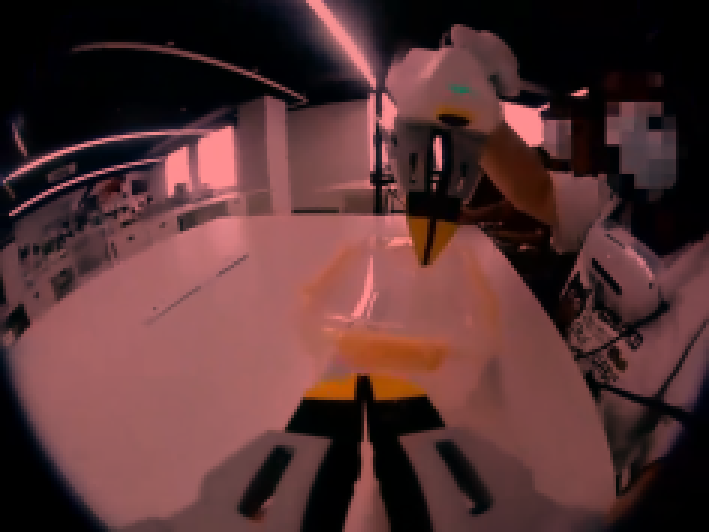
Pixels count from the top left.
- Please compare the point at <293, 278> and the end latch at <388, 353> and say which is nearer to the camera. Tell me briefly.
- The end latch at <388, 353> is nearer.
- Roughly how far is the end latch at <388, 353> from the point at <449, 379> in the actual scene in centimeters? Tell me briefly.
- Somewhere around 6.9 cm.
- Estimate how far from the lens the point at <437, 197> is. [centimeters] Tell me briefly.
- Somewhere near 19.1 cm.
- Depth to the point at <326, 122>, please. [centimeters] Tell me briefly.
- Estimated at 441.0 cm.
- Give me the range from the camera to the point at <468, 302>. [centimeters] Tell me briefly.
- Roughly 30.8 cm from the viewpoint.
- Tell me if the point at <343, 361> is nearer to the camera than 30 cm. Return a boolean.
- true
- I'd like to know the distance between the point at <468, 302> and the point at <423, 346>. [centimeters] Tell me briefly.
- approx 11.9 cm
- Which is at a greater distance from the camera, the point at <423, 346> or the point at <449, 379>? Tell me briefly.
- The point at <423, 346> is the farther one.
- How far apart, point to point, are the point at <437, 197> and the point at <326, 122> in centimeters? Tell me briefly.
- Somewhere around 527.7 cm.
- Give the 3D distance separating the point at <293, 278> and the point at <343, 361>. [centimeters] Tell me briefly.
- approx 21.7 cm
